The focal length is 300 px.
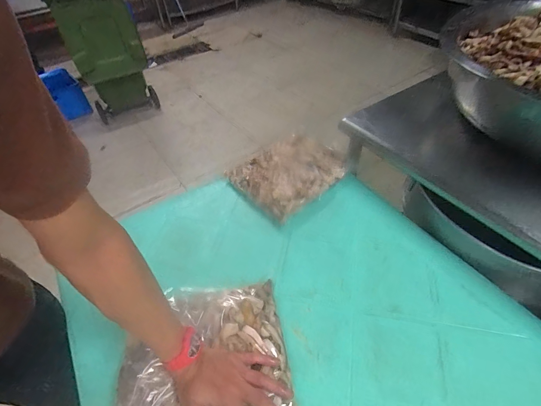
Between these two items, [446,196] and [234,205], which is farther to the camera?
[234,205]

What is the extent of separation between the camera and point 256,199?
0.782m

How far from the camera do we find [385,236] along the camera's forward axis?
2.303ft

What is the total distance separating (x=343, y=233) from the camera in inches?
28.26

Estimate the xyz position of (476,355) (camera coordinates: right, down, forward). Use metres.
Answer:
(0.361, 0.268, 0.527)

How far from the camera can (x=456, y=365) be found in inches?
20.53

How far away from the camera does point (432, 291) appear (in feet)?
1.976

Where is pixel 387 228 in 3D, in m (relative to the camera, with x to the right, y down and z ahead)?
(0.279, 0.061, 0.714)

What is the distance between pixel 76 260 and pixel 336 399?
43.3 cm

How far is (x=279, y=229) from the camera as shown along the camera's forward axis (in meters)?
0.731

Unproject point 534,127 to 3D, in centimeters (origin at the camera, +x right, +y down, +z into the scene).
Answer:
(49.3, -14.1, 56.2)

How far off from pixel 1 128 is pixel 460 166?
0.837 meters

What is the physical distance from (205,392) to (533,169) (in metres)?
0.759

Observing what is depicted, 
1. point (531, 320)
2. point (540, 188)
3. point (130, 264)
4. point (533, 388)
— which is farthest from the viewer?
point (540, 188)

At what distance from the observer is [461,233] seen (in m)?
0.633

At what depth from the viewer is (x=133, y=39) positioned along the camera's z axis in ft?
7.190

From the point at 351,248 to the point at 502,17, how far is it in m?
0.795

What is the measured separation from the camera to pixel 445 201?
632mm

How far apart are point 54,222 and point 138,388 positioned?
33.3 centimetres

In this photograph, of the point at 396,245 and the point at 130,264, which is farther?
the point at 396,245

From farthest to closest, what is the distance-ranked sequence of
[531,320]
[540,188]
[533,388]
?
[540,188] > [531,320] > [533,388]

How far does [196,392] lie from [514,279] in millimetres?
638

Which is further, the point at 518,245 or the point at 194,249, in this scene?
the point at 194,249
